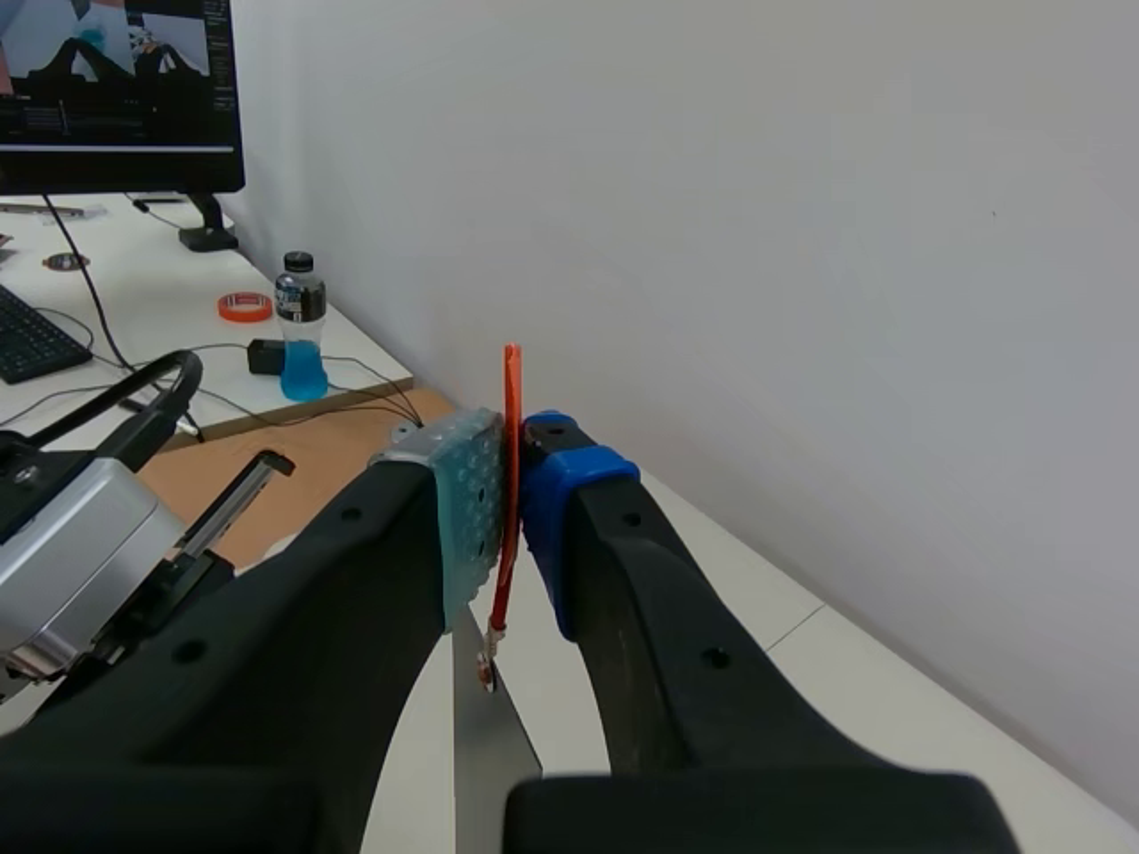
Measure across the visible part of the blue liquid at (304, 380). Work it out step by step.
Real span ~ 9.0 cm
Edge pixels: (304, 342), (304, 401)
Apparent span = 401 - 342 = 59 px
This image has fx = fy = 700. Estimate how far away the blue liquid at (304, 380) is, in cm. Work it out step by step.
Depth = focal length * real span / apparent span = 700 * 9.0 / 59 = 106.8 cm
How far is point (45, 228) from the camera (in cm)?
141.5
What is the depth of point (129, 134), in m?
1.17
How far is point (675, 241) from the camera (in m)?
0.73
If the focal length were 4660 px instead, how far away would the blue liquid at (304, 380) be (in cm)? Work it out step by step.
Depth = focal length * real span / apparent span = 4660 * 9.0 / 59 = 710.8 cm
